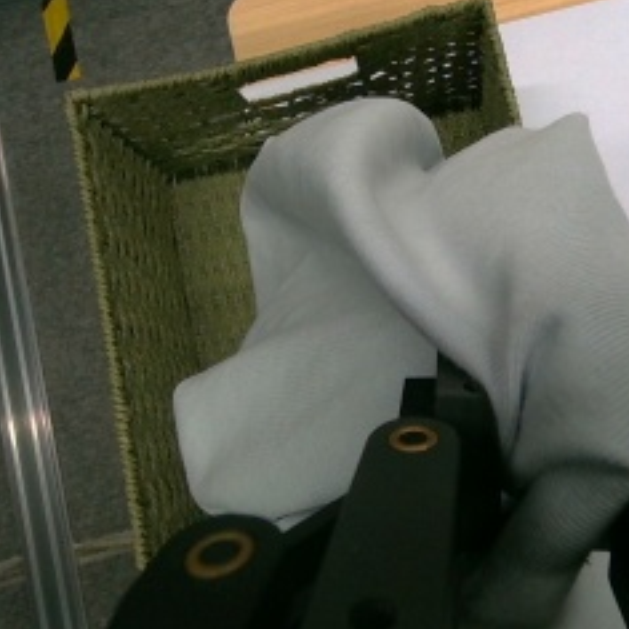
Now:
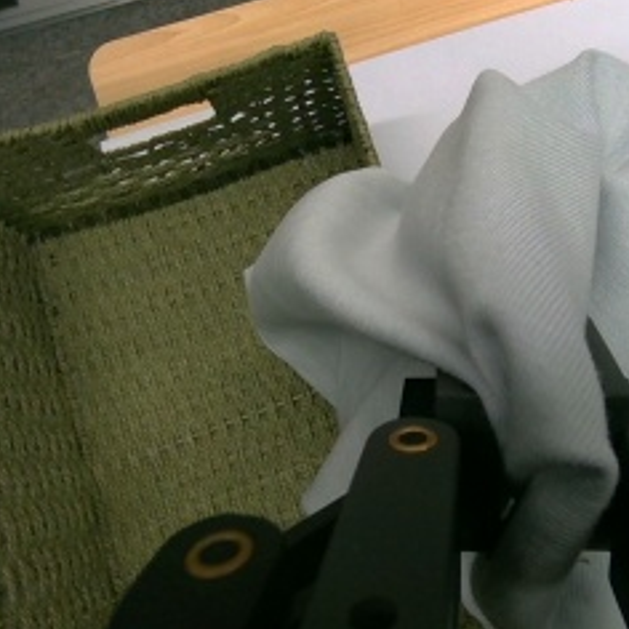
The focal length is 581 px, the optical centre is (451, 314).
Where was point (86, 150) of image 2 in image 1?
[234, 98]
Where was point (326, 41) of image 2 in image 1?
[481, 4]
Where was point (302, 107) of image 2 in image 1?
[439, 70]
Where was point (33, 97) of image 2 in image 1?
[146, 40]
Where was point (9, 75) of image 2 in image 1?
[126, 18]
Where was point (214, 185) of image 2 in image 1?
hidden
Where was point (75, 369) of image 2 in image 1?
[202, 306]
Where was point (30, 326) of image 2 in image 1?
[167, 262]
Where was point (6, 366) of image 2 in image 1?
[150, 298]
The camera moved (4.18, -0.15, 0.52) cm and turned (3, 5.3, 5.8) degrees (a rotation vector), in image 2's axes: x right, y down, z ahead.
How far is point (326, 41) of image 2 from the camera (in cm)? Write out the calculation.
In image 1: (481, 4)
Lens distortion: small
With the camera's turn undone = (481, 4) rotated by (-3, -5.3, -5.8) degrees = (398, 43)
Shift in x = 398 - 326 = 72 px
Pixels from centre = 398 - 451 = -53 px
Depth = (focal length * move right - pixels from centre * move ahead) / shift = (581 * 4.18 - (-53) * 0.52) / 72 = (2428.58 - (-27.56)) / 72 = 2456.14 / 72 = 34.1 cm
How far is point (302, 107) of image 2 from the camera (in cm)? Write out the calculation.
In image 1: (439, 70)
Lens distortion: small
With the camera's turn undone = (439, 70) rotated by (-3, -5.3, -5.8) degrees = (363, 108)
Shift in x = 363 - 302 = 61 px
Pixels from centre = 363 - 451 = -88 px
Depth = (focal length * move right - pixels from centre * move ahead) / shift = (581 * 4.18 - (-88) * 0.52) / 61 = (2428.58 - (-45.76)) / 61 = 2474.34 / 61 = 40.6 cm
